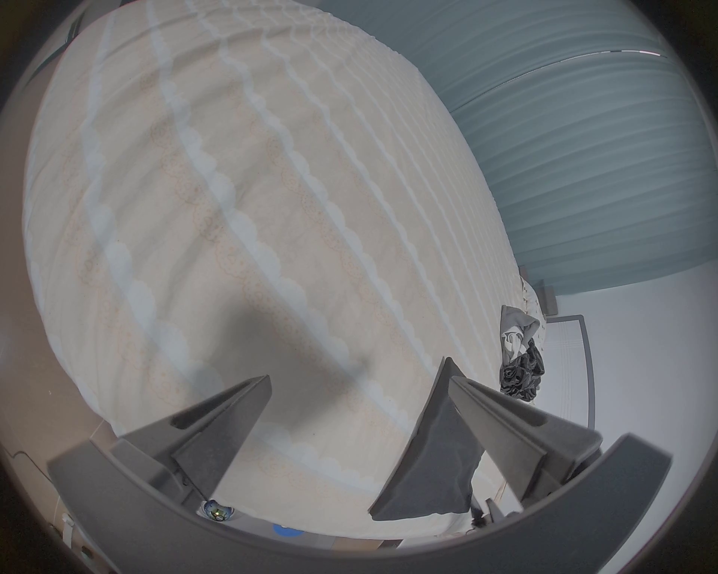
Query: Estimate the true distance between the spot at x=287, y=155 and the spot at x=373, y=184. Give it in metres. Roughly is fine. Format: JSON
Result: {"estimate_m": 0.11}
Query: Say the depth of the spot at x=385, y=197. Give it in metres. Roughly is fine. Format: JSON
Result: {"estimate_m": 0.22}
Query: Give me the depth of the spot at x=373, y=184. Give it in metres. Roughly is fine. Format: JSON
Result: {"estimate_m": 0.21}
